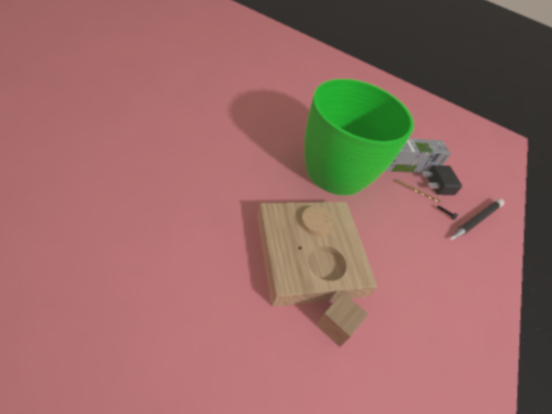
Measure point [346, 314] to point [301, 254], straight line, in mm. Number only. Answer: 73
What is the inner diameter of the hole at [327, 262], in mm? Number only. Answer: 41
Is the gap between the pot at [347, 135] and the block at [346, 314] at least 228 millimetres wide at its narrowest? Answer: No
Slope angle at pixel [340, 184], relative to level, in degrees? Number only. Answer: 75
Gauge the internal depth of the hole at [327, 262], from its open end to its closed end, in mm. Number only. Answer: 11
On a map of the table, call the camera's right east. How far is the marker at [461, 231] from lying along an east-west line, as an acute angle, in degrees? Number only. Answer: 36
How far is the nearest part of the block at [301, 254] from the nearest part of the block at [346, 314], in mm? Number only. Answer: 4
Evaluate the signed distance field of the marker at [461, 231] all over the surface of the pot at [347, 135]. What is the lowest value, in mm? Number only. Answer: 118
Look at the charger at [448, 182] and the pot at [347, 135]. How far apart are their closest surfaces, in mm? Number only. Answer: 77
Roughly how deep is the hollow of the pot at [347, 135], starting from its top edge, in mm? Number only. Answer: 96
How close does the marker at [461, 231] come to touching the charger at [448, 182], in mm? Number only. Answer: 39
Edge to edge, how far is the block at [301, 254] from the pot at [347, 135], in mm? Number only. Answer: 22
